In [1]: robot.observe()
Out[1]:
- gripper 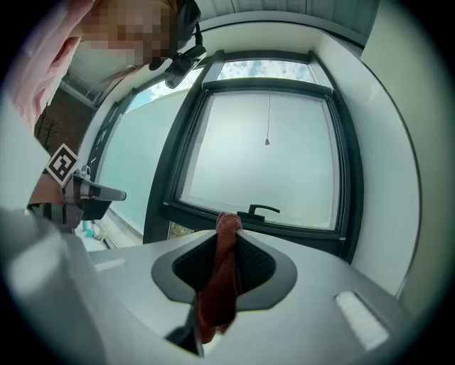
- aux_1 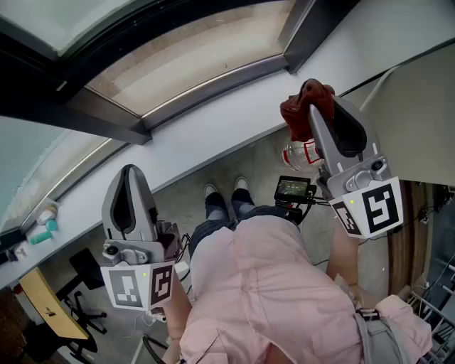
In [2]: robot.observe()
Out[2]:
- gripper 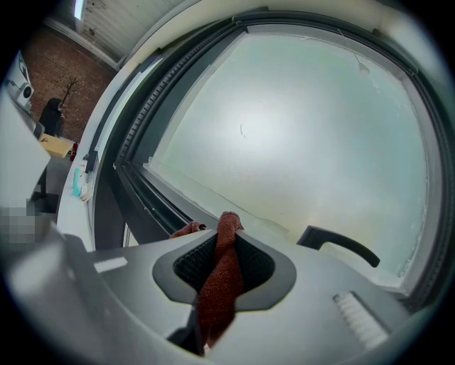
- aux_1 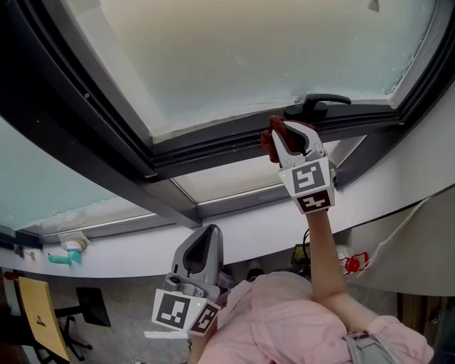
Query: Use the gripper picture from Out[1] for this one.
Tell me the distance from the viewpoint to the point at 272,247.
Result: 6 cm
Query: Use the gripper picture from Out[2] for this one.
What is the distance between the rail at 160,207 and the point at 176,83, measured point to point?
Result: 33 cm
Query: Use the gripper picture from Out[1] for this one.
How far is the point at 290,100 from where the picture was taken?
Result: 53 cm
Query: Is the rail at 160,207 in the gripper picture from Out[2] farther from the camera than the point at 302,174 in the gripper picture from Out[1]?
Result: nope
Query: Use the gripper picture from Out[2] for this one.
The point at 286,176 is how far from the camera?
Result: 15 cm
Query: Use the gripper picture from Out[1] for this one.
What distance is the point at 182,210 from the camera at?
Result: 48 cm
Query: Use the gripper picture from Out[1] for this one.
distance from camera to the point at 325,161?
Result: 43 cm
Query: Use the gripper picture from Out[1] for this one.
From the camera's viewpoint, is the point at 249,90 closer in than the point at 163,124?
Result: yep
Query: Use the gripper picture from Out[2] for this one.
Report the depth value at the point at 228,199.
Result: 17 cm
